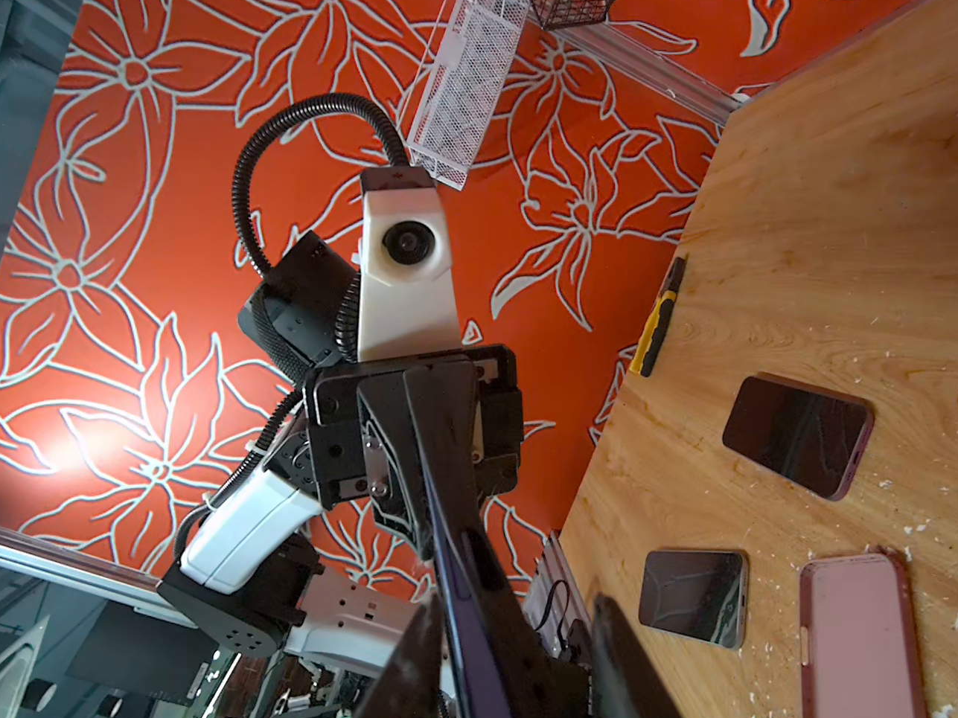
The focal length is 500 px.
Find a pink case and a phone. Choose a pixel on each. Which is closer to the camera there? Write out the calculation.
Pink case: pixel (862, 695), depth ~ 30.0 cm
Phone: pixel (797, 428), depth ~ 41.7 cm
Depths: 30.0 < 41.7
Closer: pink case
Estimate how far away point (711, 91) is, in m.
0.807
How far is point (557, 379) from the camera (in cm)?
85.7
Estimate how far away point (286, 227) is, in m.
0.773
